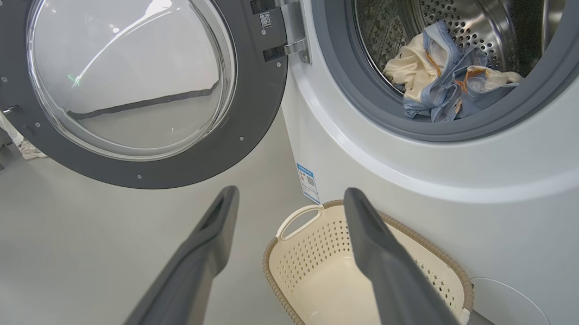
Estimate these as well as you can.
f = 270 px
At what distance from the camera does the surface at (x=469, y=308) appear?
33.2cm
Distance from the surface at (x=274, y=315) to the surface at (x=469, y=308)?
31.2cm
Not the pixel distance, the real one: how far is the surface at (x=150, y=218) from the surface at (x=561, y=190)?
87.0cm
Quick sanity check: the surface at (x=150, y=218) more than 200cm out from the camera? True or false?
False
